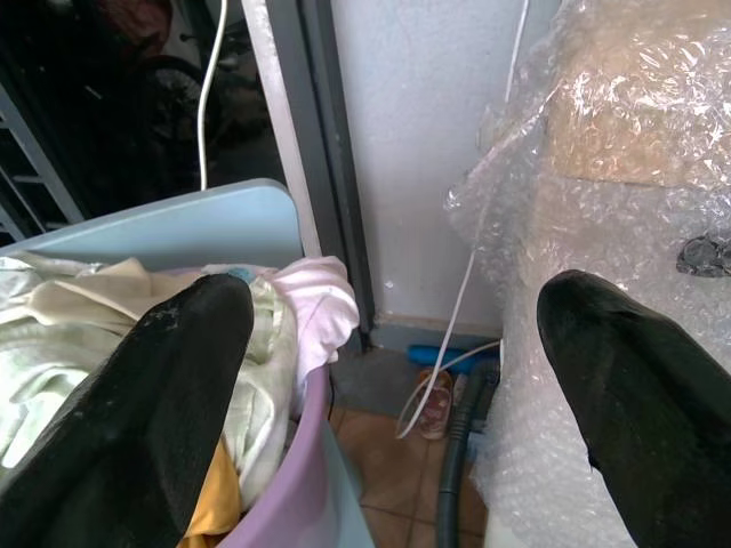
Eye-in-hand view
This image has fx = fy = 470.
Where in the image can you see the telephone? I can't find the telephone in this picture.
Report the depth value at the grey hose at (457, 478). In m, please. It's 0.848 meters away.
